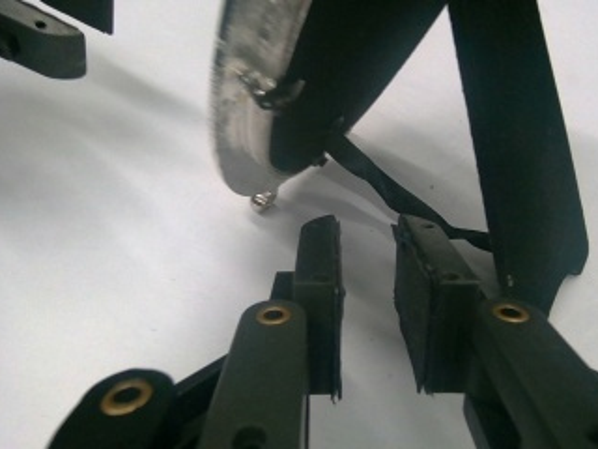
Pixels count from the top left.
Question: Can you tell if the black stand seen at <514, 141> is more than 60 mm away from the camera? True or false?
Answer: True.

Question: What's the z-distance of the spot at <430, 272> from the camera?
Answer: 78 mm.

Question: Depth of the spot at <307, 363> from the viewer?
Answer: 63 mm.

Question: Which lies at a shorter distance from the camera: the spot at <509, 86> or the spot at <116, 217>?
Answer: The spot at <509, 86>.

